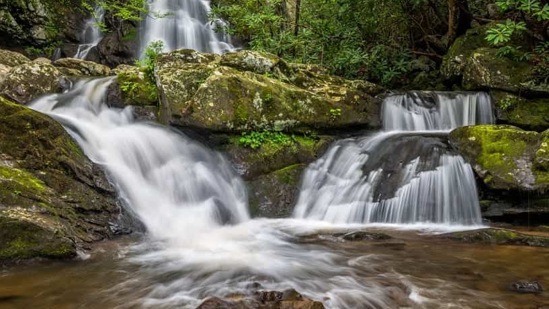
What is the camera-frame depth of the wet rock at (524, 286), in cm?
336.1
